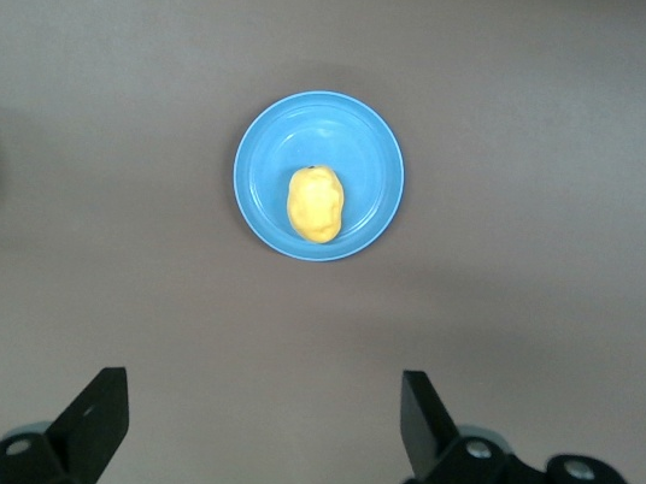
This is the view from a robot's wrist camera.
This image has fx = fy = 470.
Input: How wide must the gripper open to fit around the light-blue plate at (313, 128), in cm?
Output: 19.8
